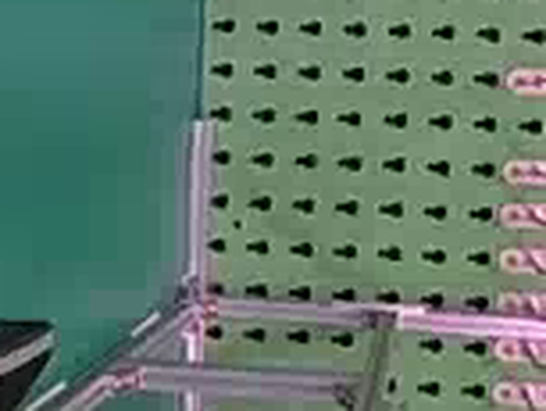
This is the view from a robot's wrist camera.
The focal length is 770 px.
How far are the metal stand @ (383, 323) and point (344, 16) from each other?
13.3 in
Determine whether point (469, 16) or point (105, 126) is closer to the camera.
Point (105, 126)
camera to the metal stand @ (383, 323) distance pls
31.9 in
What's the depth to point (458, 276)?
33.5 in
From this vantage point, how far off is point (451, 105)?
32.7 in
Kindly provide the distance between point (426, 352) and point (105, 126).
17.1 in
